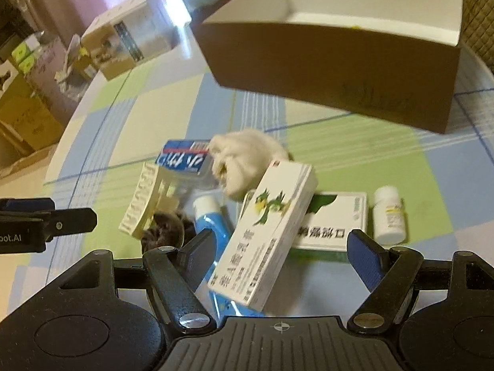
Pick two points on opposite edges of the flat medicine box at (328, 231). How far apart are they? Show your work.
Physical span: about 6.0 cm
Endpoints: (327, 260), (331, 191)
Apparent span = sqrt((331 - 327)^2 + (260 - 191)^2) = 69 px
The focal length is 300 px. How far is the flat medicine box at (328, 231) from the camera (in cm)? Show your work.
Distance from the camera = focal length * physical span / apparent span = 300 * 6.0 / 69 = 26.1 cm
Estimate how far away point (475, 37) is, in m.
0.639
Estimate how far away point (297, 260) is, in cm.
25.9
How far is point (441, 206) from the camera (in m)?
0.254
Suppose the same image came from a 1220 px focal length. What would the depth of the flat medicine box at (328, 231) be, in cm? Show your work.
Distance from the camera = focal length * physical span / apparent span = 1220 * 6.0 / 69 = 106.1 cm
